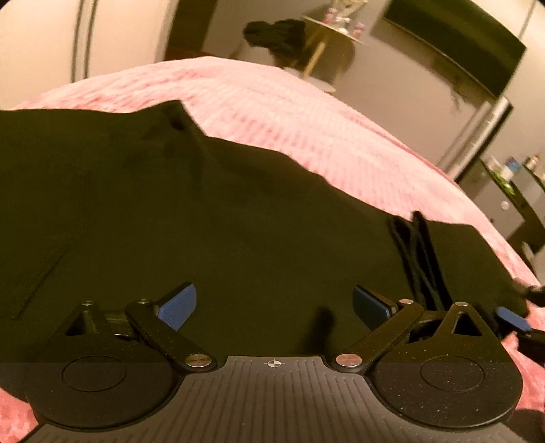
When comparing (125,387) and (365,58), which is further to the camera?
(365,58)

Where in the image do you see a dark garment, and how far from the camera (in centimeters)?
[276,34], 143.1 centimeters

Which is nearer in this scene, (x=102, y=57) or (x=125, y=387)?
(x=125, y=387)

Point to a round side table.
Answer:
(326, 27)

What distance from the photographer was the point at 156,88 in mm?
324

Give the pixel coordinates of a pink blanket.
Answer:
(306, 112)

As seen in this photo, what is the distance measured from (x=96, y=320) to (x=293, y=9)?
2.308m

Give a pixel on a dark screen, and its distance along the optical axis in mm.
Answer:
(453,44), 1069 mm

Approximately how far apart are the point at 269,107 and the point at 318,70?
5.465ft

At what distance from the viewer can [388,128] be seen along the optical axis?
68.45 inches

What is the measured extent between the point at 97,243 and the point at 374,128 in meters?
0.575

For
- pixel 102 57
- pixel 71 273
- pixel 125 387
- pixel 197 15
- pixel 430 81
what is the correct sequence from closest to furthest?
pixel 125 387
pixel 71 273
pixel 102 57
pixel 430 81
pixel 197 15

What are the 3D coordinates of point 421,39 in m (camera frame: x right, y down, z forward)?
(1.003, -1.296, 1.176)

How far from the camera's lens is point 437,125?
5.006ft

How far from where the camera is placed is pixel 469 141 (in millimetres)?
1320

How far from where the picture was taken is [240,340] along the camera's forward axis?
15.0cm

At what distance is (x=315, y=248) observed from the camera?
21.3 centimetres

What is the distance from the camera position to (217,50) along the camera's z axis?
2.005 m

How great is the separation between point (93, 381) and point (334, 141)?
420 millimetres

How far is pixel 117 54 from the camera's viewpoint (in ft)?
2.774

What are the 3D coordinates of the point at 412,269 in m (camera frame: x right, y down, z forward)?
(0.141, 0.039, 0.235)
